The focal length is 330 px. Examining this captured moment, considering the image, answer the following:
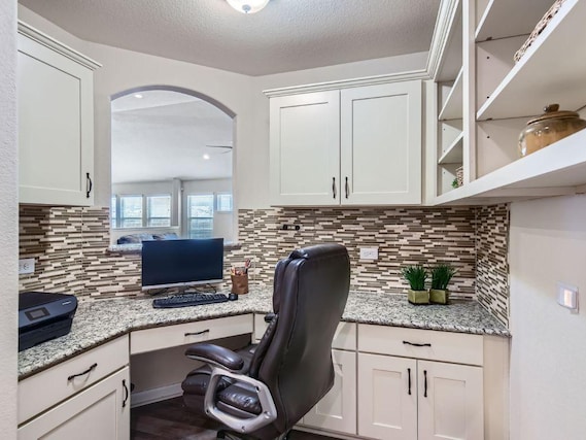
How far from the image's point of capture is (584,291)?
1099mm

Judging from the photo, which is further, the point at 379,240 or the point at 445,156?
the point at 379,240

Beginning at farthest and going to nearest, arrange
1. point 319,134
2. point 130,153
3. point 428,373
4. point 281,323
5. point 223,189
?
point 223,189
point 130,153
point 319,134
point 428,373
point 281,323

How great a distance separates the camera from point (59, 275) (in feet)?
6.31

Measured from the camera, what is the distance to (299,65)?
8.24 feet

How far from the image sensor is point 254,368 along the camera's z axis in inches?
52.9

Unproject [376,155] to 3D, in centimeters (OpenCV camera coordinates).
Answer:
(53, -41, 214)

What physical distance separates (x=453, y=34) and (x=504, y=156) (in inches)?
27.5

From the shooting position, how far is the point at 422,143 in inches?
81.8

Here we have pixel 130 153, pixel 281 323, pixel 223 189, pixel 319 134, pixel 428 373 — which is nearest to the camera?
pixel 281 323

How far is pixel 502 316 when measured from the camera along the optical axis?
5.82 ft

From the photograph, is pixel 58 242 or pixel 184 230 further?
pixel 184 230

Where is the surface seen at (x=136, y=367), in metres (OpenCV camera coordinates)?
(-1.10, 1.03, 2.29)

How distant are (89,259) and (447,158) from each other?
2301 mm

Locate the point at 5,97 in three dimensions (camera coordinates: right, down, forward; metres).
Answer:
(-0.89, -0.38, 1.00)

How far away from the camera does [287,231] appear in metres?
2.60

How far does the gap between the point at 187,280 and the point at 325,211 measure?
1111 mm

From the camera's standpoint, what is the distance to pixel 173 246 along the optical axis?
2221 millimetres

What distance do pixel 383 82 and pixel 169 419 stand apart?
8.37 feet

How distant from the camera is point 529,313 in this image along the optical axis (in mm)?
1474

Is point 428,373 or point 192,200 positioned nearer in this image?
point 428,373

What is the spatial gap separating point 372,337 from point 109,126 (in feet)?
6.88

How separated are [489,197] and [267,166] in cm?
166
